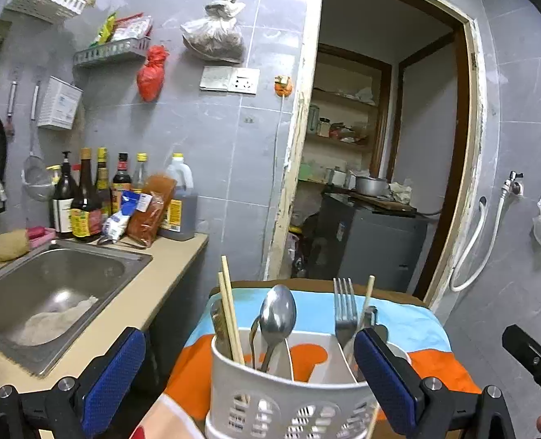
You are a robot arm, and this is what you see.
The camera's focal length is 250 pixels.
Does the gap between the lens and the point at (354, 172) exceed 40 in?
Yes.
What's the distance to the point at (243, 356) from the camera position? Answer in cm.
Around 21.6 cm.
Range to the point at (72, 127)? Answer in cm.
Around 62.5 cm.
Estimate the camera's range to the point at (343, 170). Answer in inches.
Around 84.1 in.
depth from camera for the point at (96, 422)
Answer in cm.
Around 4.6 cm.
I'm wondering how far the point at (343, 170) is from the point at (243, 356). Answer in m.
Around 2.110 m.
